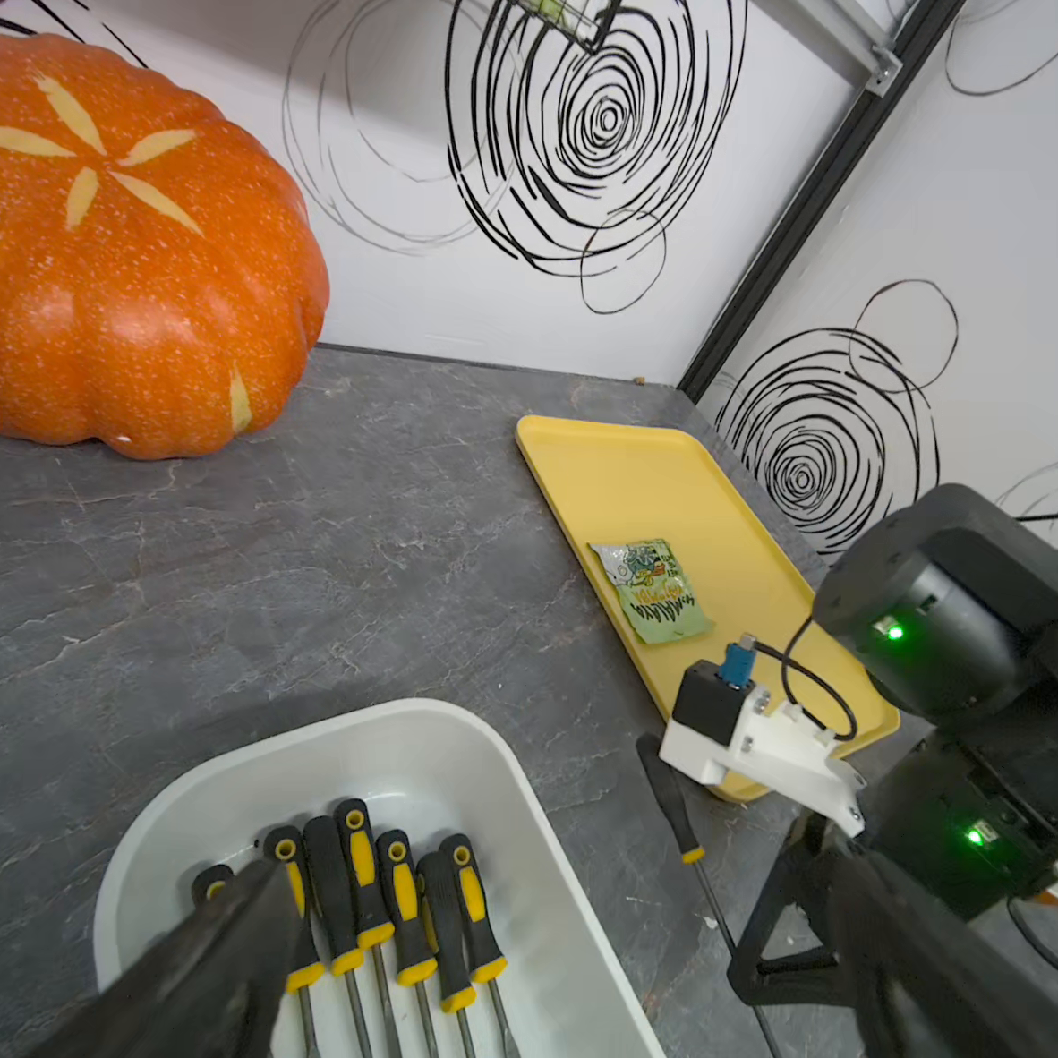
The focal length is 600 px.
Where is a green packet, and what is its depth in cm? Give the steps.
Location: (661, 606)
Endpoints: (626, 544), (680, 639)
Size in pixels = sqrt((680 - 626)**2 + (639 - 544)**2) = 109 px
Actual size ~ 9.0 cm
Depth = focal length * actual size / size in pixels = 600 * 9.0 / 109 = 49.5 cm
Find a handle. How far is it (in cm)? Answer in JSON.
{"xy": [434, 866], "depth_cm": 28.9}
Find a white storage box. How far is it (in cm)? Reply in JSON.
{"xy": [410, 755], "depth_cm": 30.9}
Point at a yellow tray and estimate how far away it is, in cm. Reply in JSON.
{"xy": [631, 482], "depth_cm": 62.2}
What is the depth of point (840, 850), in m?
0.245
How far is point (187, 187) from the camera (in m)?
0.327
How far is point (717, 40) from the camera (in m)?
0.582
